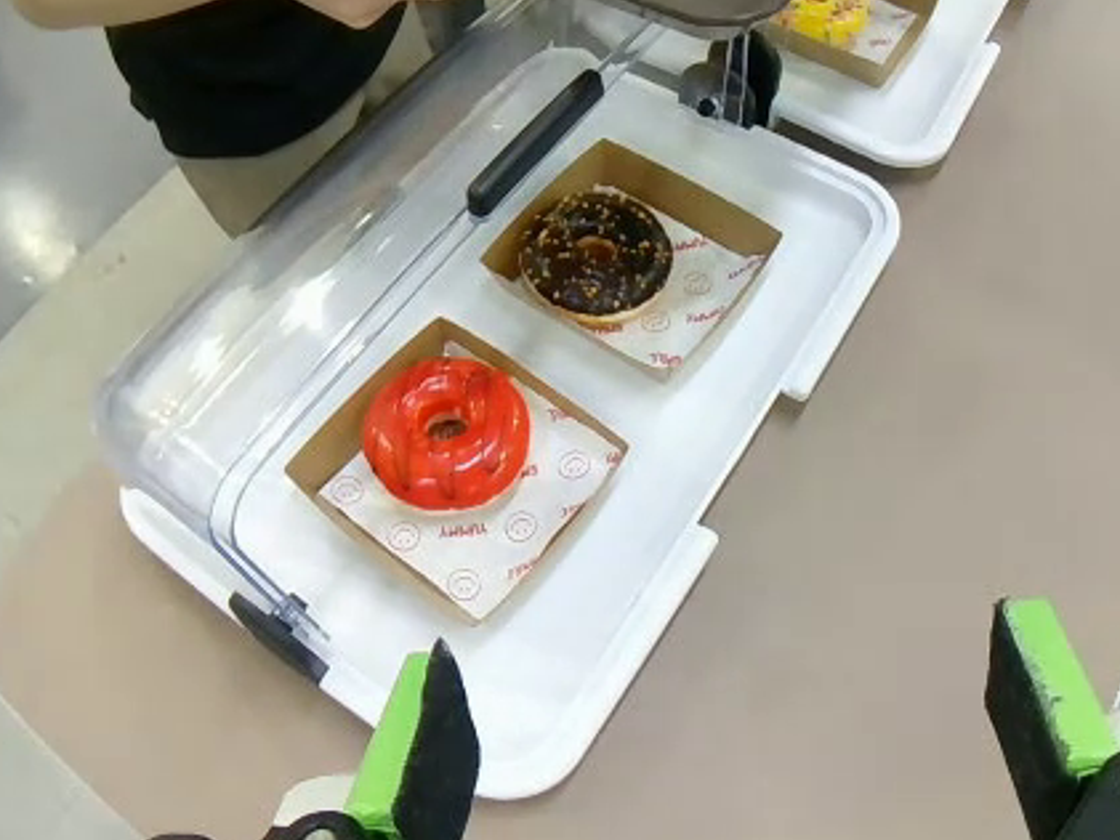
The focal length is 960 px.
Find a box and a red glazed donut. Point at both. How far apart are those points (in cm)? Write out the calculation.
Box: pixel (490, 564), depth ≈ 50.2 cm
Red glazed donut: pixel (448, 423), depth ≈ 51.8 cm
Offset across the image ≈ 7.8 cm
Depth offset = 51.8 − 50.2 = 1.6 cm
Distance = √(offset across the image² + depth offset²) = √(7.8² + 1.6²) = 8.0 cm
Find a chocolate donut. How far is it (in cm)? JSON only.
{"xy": [597, 251], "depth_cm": 58.6}
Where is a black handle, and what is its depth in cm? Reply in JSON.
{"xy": [583, 91], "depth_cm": 42.0}
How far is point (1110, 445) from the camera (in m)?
0.56
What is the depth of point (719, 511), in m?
0.53
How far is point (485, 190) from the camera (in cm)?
38.6
